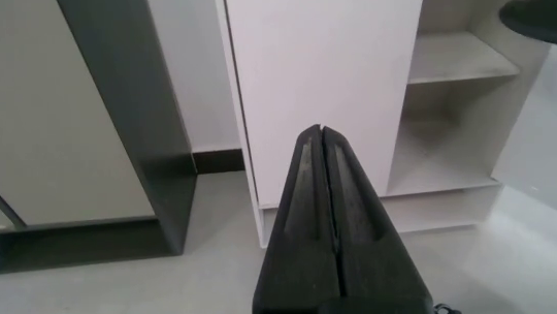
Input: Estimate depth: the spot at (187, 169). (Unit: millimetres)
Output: 758 millimeters.
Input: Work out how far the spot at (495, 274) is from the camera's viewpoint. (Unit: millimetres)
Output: 585 millimeters.
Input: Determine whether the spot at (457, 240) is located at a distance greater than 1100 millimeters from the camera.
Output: Nope.
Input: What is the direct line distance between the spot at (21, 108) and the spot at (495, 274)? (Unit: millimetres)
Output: 778 millimeters.
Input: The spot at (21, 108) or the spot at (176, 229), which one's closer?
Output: The spot at (21, 108).
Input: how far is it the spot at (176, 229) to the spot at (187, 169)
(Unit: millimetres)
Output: 158 millimeters.
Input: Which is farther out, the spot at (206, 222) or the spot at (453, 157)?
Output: The spot at (206, 222).
